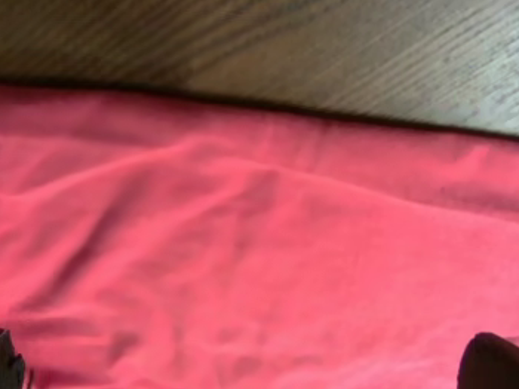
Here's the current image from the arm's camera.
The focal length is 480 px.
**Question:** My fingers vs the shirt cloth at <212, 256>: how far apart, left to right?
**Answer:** 11 mm left

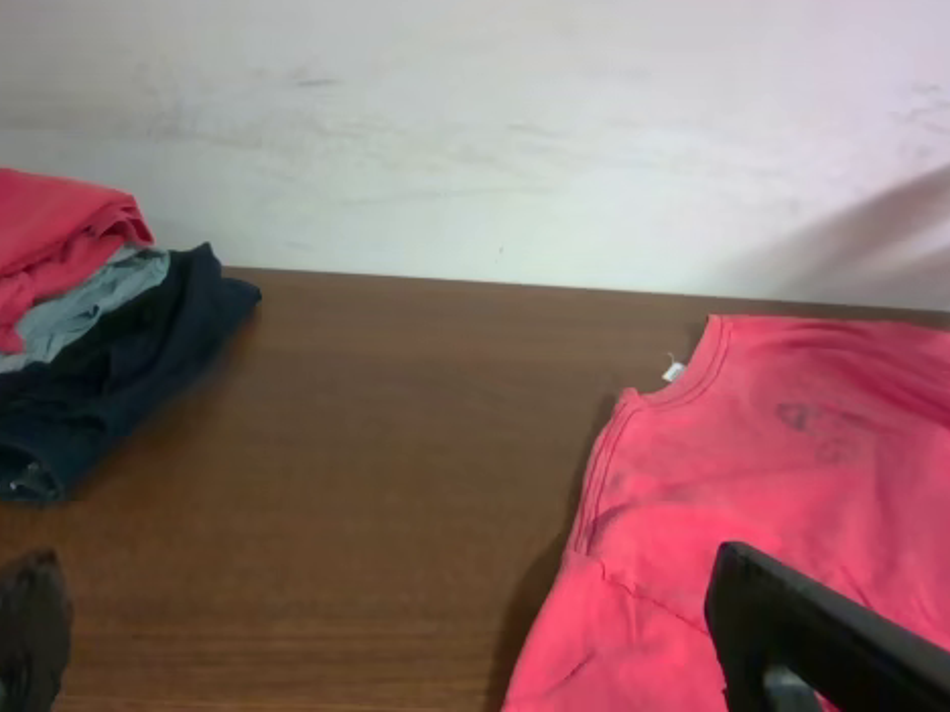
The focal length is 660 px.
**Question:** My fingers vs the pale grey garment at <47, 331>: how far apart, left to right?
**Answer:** 208 mm left

